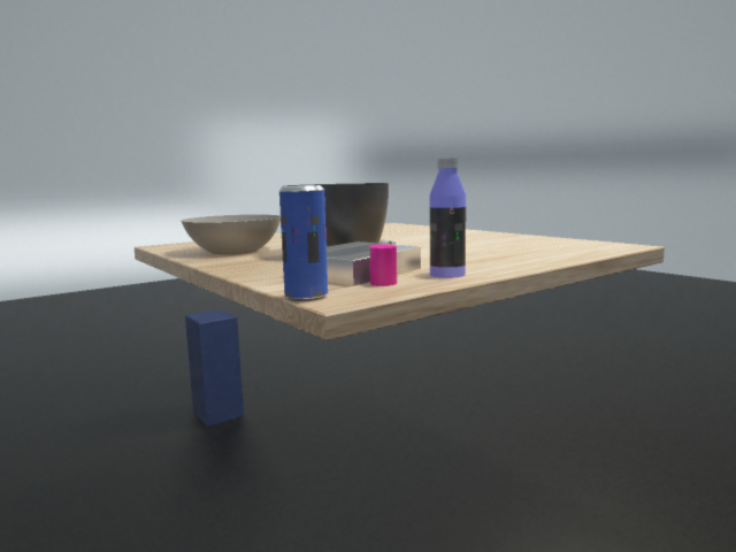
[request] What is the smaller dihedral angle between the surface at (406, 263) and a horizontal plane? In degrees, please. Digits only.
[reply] 90
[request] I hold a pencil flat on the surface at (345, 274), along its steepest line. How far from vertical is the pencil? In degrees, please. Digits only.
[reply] 0
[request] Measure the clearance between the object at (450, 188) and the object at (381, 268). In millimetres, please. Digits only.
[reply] 65
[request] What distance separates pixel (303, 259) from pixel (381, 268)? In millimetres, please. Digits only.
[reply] 126
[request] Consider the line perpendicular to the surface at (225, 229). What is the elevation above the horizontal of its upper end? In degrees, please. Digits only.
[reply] 21
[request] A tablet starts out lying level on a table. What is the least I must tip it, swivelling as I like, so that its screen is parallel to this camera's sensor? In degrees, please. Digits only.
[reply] 79
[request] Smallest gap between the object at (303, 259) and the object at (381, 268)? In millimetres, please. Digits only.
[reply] 76
